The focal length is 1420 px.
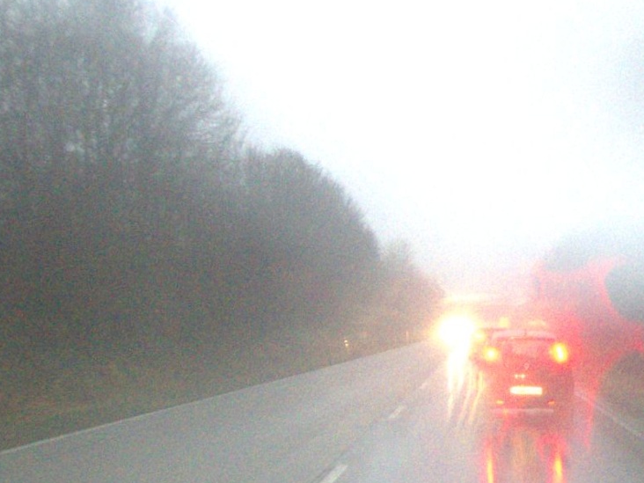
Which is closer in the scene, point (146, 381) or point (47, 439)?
point (47, 439)

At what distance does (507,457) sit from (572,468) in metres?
1.06

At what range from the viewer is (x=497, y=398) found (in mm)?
22618

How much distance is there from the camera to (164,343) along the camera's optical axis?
42916mm

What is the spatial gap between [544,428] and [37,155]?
56.9 ft

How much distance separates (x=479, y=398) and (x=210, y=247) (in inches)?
1233

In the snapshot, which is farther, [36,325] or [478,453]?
[36,325]

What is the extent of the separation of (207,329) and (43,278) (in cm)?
1638

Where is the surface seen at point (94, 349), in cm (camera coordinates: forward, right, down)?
(3474, -538, 249)

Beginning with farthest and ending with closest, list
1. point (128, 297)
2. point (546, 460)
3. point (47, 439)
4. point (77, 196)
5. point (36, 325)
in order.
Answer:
1. point (128, 297)
2. point (77, 196)
3. point (36, 325)
4. point (546, 460)
5. point (47, 439)

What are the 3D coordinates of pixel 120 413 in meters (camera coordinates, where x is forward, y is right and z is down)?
(22.52, -3.10, 2.57)

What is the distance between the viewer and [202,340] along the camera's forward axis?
4955cm

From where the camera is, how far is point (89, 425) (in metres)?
21.0

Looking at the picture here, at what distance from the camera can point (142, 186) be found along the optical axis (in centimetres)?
4364

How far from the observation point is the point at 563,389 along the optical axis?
22433mm

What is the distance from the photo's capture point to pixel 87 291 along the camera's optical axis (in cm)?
3434

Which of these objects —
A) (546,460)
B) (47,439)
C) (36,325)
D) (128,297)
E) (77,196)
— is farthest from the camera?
(128,297)

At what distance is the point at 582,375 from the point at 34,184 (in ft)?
56.0

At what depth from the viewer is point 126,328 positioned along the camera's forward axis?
3964 centimetres

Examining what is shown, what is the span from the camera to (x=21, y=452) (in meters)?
17.0

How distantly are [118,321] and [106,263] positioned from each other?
194cm

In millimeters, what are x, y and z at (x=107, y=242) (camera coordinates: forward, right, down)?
(37470, -5426, 45)

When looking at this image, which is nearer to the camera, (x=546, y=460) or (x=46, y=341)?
(x=546, y=460)
